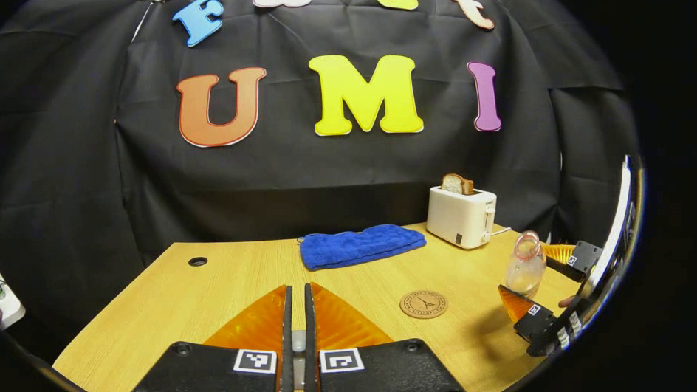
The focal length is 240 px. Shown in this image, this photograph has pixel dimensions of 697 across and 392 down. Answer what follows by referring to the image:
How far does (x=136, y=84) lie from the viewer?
48.0 centimetres

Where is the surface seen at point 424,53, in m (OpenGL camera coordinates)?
(0.308, 0.569, -0.679)

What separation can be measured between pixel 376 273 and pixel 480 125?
25.81 inches

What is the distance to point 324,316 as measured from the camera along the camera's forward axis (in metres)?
0.111

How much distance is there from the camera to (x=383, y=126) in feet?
2.228

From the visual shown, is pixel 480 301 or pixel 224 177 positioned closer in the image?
pixel 480 301

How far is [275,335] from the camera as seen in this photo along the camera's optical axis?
8.7 cm

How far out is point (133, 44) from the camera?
0.430m

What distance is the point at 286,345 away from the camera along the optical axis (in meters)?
0.081

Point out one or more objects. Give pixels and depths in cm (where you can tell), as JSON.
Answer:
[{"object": "bottle", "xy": [525, 266]}, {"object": "round coaster", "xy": [423, 304], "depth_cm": 37.0}, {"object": "folded blue towel", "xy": [362, 248], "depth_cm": 56.9}, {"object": "wooden table", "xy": [184, 303], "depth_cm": 32.0}, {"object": "white toaster", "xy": [460, 215], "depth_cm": 58.6}]

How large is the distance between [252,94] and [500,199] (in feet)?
3.170

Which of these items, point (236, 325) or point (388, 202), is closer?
point (236, 325)

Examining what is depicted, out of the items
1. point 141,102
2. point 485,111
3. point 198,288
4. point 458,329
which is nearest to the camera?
point 458,329

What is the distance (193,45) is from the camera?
541 millimetres

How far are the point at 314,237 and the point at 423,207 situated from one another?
1.204 feet

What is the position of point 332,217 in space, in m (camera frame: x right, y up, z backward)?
(-0.046, -0.072, -0.696)

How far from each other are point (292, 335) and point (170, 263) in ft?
1.913

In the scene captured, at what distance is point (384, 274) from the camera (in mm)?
492
